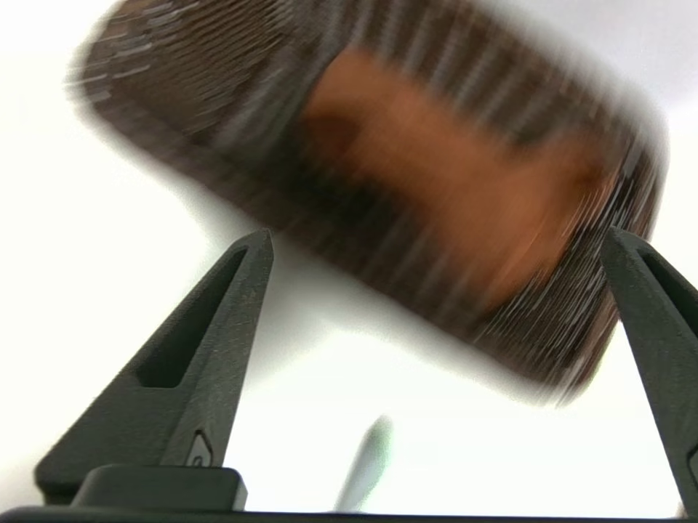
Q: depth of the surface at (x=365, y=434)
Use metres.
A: 0.320
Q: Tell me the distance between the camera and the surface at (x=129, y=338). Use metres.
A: 0.309
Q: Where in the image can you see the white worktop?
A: (x=35, y=254)
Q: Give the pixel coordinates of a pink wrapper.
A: no pink wrapper in view
